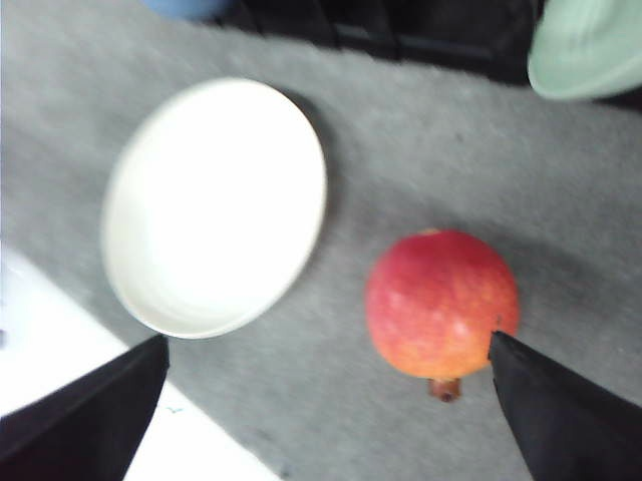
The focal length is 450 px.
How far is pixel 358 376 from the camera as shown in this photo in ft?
0.985

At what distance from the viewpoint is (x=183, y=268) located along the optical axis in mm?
373

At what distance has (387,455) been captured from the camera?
0.283 meters

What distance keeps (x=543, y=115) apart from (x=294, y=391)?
0.805ft

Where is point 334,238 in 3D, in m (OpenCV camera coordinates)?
(0.003, 0.000, 0.329)

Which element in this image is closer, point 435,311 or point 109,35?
point 435,311

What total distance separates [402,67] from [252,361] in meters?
0.245

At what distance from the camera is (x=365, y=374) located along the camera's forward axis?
11.75 inches

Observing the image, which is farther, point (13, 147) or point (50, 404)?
point (13, 147)

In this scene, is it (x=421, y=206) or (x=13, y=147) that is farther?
(x=13, y=147)

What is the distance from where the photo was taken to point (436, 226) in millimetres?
300

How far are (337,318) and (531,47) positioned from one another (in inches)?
8.24

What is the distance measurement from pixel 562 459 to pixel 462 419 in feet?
0.658

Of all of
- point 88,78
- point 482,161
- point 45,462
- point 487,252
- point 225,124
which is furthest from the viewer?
point 88,78

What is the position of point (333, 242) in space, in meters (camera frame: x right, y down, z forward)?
(0.003, 0.002, 0.329)

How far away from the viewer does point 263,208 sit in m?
0.357

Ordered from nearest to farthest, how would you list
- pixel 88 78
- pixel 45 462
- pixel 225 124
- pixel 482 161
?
pixel 45 462, pixel 482 161, pixel 225 124, pixel 88 78

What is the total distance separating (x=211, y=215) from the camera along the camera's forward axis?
0.378 metres

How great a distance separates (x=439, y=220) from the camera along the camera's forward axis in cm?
30.0

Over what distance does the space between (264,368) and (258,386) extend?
0.044 ft

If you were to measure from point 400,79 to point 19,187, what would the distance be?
0.432m

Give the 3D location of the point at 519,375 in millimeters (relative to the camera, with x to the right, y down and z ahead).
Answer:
(42, 30, 100)

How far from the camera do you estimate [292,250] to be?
0.334 m
